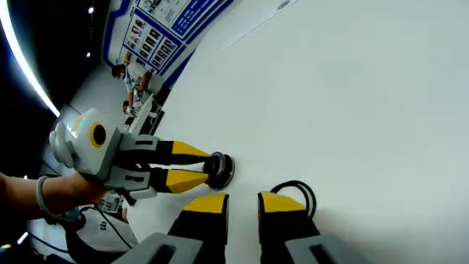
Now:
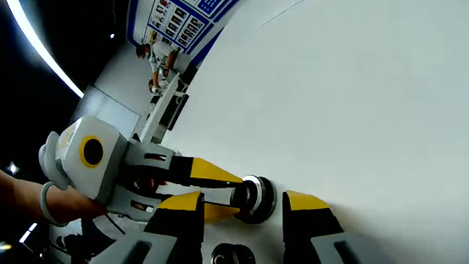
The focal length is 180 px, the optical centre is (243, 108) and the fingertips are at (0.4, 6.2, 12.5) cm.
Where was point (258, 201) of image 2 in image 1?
[220, 169]
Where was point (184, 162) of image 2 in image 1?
[166, 145]
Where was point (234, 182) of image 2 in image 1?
[204, 156]
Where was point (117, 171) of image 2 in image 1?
[114, 155]
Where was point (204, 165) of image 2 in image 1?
[183, 146]
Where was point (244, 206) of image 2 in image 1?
[210, 176]
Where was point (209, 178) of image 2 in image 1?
[186, 154]
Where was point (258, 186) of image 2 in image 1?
[220, 158]
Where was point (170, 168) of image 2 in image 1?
[156, 149]
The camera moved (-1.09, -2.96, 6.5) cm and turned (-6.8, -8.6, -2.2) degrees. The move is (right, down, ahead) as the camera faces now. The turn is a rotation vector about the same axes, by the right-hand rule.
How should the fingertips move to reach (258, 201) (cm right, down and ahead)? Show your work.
Same point in image 1: (220, 169)
Lens distortion: too large to triangulate
Estimated depth ≈ 12.6 cm
Right of the camera ≈ 1.2 cm
Down from the camera ≈ 7.2 cm
Offset = (right, down, depth) - fingertips = (1.2, 7.2, 12.6) - (0.4, 6.2, 12.5) = (0.8, 1.0, 0.1) cm
If I closed now, would that point be between the fingertips? maybe
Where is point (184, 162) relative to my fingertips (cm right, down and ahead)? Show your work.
Same point in image 1: (166, 145)
Lens distortion: small
Corrected for the turn = (166, 145) rotated by (6.8, 8.6, 2.2) degrees = (196, 120)
Parallax in y = 120 - 162 = -42 px
Pixels from centre = 120 - 108 = 12 px
Depth = (focal length × move down - pixels from centre × move ahead) / parallax = (180 × (-2.96) - 12 × 6.5) / (-42) = (-532.8 - 78) / (-42) = -610.8 / (-42) = 14.5 cm
Right of the camera ≈ -5.1 cm
Down from the camera ≈ 4.6 cm
Offset = (right, down, depth) - fingertips = (-5.1, 4.6, 14.5) - (0.4, 6.2, 12.5) = (-5.5, -1.6, 2.0) cm
If I closed now, would that point be between the fingertips? no
